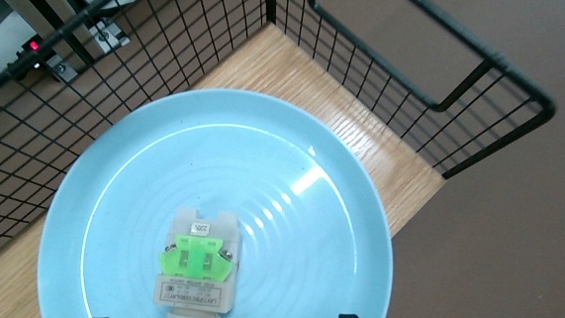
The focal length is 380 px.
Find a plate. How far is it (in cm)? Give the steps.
Pixel: (309, 236)
Opposite edges: (39, 251), (391, 251)
Apparent size = 391 - 39 = 352 px
Physical size ≈ 18.3 cm
Distance = focal length × physical size / apparent size = 380 × 18.3 / 352 = 19.8 cm
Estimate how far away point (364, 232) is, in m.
0.208
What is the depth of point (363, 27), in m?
0.445
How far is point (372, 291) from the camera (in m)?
0.197
